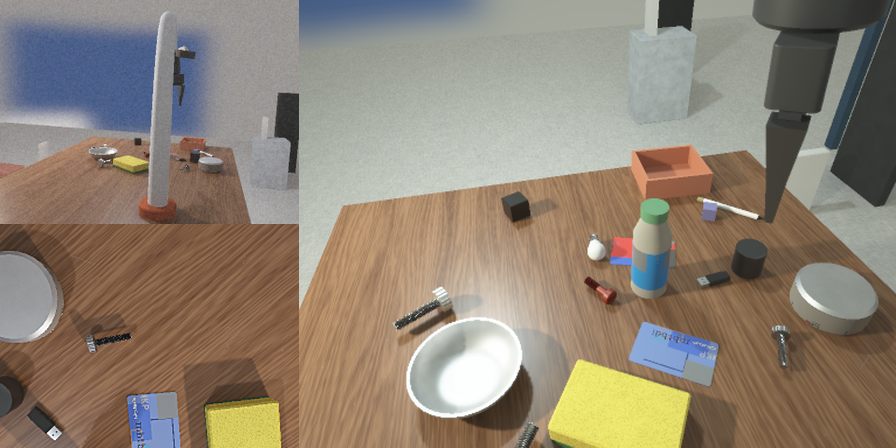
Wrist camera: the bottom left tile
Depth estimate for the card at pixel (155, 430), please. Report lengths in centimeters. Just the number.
38.0

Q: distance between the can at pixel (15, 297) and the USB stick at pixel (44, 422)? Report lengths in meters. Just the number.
0.132

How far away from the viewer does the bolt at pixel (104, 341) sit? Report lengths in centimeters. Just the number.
36.6

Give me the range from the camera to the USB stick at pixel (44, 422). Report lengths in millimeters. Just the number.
370

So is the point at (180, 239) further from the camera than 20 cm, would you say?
Yes.

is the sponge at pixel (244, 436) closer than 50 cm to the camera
Yes.

